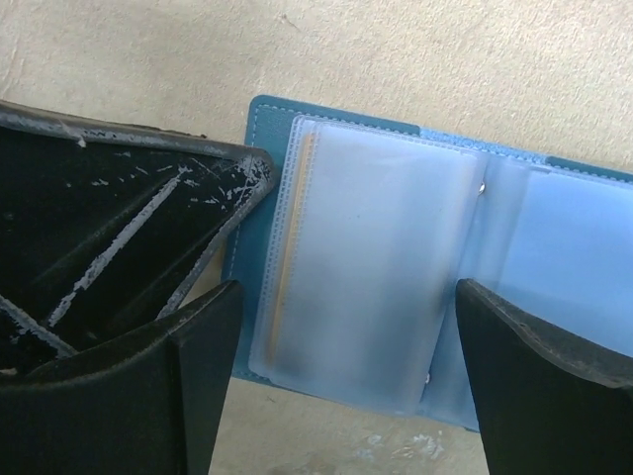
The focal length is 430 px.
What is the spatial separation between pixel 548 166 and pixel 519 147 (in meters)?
0.011

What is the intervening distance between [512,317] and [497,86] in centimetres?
7.8

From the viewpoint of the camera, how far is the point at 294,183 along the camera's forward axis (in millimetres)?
148

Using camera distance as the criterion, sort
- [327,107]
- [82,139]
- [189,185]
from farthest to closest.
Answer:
[327,107]
[189,185]
[82,139]

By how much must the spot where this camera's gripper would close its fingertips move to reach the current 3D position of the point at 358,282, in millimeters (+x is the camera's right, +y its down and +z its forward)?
(4, -2, 2)

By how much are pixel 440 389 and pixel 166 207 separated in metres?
0.112

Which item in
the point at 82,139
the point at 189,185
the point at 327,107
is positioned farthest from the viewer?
the point at 327,107

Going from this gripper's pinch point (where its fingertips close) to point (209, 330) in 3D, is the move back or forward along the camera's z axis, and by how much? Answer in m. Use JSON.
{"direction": "back", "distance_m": 0.033}

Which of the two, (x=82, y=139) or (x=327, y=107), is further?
(x=327, y=107)

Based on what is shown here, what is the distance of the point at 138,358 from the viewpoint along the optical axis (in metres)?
0.082

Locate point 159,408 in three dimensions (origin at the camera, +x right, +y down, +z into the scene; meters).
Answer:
(-0.031, 0.034, 0.088)

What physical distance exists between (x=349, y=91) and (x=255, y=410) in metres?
0.128

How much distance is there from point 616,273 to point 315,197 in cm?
10.5

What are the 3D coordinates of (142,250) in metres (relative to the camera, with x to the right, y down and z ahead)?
(-0.045, 0.004, 0.116)

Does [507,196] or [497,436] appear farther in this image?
[507,196]

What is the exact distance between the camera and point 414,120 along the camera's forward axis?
0.471 ft

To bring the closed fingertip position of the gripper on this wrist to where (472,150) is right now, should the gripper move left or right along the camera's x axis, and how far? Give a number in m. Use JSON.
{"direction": "right", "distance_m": 0.039}

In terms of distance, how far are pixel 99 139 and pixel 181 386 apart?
59mm

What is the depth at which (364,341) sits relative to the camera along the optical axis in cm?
15.3

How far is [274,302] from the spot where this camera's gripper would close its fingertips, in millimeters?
28

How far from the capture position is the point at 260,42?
0.147 metres

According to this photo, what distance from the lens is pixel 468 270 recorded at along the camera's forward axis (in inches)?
5.70

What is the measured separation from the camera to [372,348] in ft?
0.503

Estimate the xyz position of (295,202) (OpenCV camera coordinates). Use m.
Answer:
(-0.007, -0.012, 0.150)

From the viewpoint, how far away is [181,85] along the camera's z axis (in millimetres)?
155

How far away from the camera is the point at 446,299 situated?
147 mm

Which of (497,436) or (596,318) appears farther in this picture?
(596,318)
